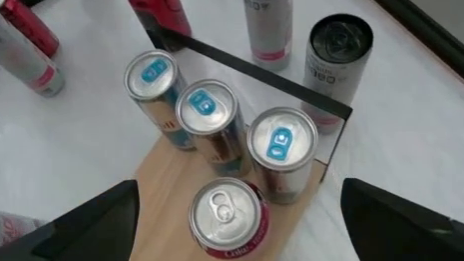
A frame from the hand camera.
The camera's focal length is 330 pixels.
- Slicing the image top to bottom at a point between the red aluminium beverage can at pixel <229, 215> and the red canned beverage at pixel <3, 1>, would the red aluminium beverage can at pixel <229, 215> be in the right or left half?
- right
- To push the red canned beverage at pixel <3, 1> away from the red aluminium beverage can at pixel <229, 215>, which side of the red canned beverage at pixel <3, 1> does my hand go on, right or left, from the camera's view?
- right
